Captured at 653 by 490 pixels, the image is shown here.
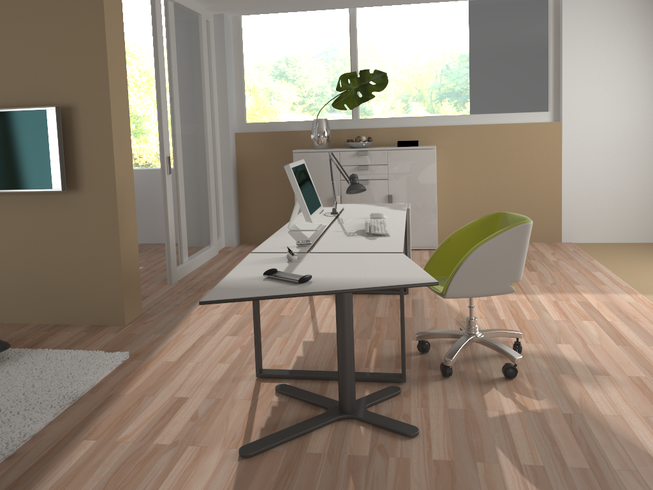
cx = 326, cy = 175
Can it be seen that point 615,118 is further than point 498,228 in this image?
Yes

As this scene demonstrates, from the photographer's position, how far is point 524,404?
266cm

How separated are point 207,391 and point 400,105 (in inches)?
164

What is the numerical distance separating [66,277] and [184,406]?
1.72 metres

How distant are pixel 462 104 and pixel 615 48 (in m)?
1.62

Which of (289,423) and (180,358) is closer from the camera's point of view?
(289,423)

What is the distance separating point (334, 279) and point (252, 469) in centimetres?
81

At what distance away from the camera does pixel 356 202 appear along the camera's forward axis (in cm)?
600

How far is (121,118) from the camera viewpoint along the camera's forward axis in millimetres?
3934

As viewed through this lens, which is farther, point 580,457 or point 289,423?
point 289,423

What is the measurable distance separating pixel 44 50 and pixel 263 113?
9.78 feet

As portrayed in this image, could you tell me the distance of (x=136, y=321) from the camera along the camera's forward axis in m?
4.01

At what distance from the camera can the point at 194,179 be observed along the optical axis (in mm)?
5552

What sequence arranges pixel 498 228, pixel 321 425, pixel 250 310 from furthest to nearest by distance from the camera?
pixel 250 310, pixel 498 228, pixel 321 425

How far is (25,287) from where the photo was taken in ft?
13.2

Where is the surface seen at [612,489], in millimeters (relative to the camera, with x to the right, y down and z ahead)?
(1036, 1135, 2033)

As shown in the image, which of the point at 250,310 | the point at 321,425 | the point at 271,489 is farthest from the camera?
the point at 250,310

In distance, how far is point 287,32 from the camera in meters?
6.43

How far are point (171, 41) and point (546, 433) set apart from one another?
425cm

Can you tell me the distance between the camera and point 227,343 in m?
3.54

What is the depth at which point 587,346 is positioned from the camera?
3297 millimetres

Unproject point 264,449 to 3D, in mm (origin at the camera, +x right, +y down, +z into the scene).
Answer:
(-259, 1139, 2335)

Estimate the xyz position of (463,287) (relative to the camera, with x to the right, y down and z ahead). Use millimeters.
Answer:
(715, 585, 2934)
